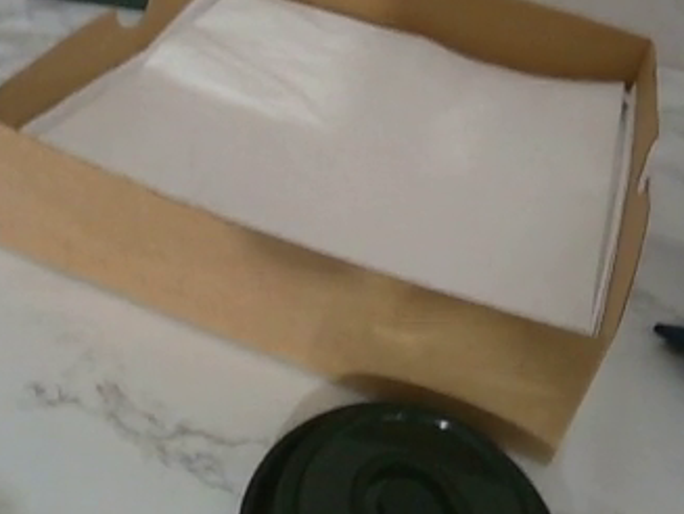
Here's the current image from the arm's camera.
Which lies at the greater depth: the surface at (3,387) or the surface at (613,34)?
surface at (613,34)

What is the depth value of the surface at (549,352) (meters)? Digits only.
0.23

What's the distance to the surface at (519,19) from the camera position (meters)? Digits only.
0.39

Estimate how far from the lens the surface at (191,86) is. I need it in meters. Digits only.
0.34

